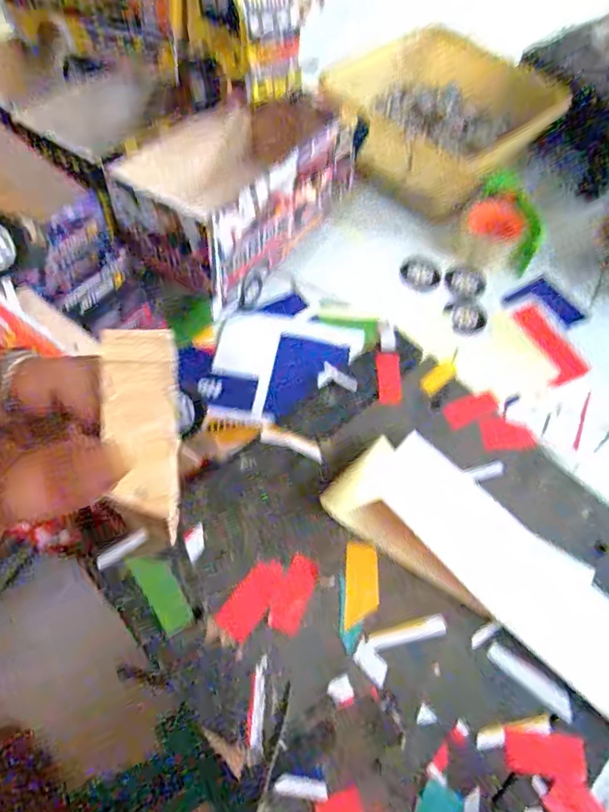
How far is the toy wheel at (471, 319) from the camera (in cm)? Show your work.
Opposite edges: (451, 318), (487, 318)
Real span ≈ 4.7 cm
Apparent span = 487 - 451 = 36 px
Focal length ≈ 520 px
Distance from the camera = focal length × real span / apparent span = 520 × 4.7 / 36 = 67.9 cm
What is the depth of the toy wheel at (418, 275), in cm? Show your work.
Opposite edges: (399, 274), (440, 274)
Real span ≈ 5.6 cm
Apparent span = 440 - 399 = 41 px
Distance from the camera = focal length × real span / apparent span = 520 × 5.6 / 41 = 71.0 cm
